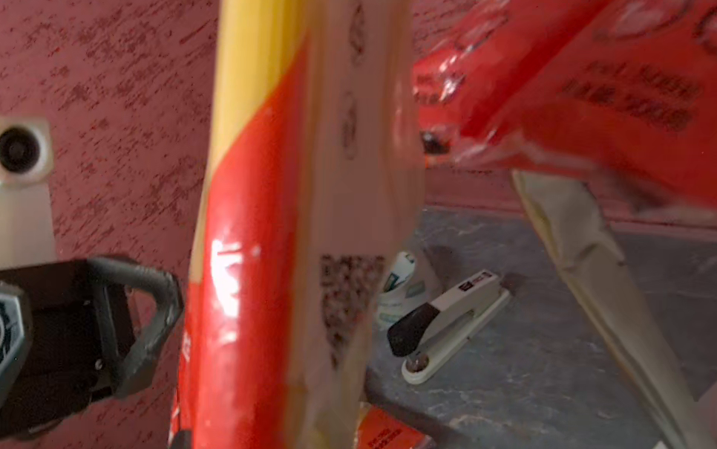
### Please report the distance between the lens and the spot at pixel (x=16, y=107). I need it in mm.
Estimated at 577 millimetres.

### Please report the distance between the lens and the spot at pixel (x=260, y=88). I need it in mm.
Estimated at 61 millimetres.

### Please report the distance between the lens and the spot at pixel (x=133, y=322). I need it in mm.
Estimated at 237 millimetres.

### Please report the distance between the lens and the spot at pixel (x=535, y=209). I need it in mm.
Estimated at 290 millimetres.

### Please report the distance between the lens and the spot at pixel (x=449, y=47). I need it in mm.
Estimated at 215 millimetres.

